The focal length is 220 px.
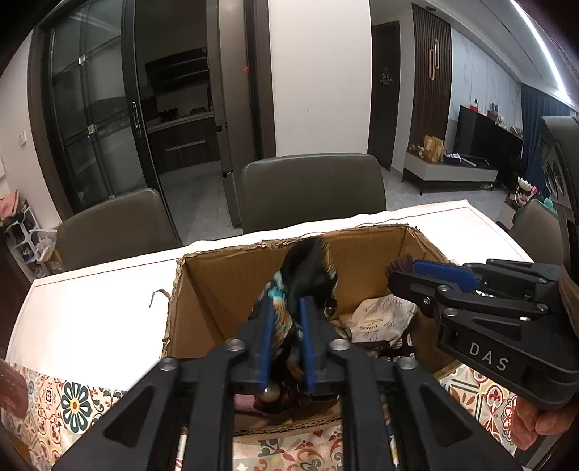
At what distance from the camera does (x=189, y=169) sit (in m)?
2.779

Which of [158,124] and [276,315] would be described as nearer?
[276,315]

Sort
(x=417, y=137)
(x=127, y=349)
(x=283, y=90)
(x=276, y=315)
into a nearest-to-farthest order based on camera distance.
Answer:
1. (x=276, y=315)
2. (x=127, y=349)
3. (x=283, y=90)
4. (x=417, y=137)

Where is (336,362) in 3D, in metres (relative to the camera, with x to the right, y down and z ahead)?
(0.018, 0.042, 0.072)

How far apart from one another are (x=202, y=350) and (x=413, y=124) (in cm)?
273.2

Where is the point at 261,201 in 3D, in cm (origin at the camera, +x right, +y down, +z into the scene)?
(-5.8, -10.2, 49.8)

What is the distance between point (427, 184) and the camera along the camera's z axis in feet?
6.730

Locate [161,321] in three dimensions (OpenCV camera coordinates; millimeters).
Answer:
(-195, 117, 293)

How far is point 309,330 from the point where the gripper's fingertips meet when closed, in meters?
0.043

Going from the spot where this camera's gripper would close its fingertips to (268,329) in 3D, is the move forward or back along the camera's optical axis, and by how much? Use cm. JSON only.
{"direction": "back", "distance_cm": 4.1}

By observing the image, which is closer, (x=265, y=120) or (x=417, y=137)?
(x=265, y=120)

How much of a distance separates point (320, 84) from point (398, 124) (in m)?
1.799

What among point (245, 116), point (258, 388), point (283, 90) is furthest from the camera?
point (245, 116)

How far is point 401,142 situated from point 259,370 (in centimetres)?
287.4

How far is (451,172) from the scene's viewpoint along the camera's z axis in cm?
195.2

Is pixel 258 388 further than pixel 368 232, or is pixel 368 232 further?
pixel 368 232

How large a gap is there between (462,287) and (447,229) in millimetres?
443

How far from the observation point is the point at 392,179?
2413 millimetres

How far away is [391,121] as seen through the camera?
2.281m

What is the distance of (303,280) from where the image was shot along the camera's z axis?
4.84 inches

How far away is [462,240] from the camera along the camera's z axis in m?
0.412

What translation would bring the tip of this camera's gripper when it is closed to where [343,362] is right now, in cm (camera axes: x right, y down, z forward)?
(2.0, 0.6, -6.1)

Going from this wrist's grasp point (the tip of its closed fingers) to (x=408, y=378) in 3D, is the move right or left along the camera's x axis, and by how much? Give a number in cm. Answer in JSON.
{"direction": "right", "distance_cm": 4.2}

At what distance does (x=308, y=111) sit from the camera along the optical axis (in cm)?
103.9

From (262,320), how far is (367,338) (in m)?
0.162

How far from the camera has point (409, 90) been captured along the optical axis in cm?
175.3

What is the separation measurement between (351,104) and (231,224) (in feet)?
4.147
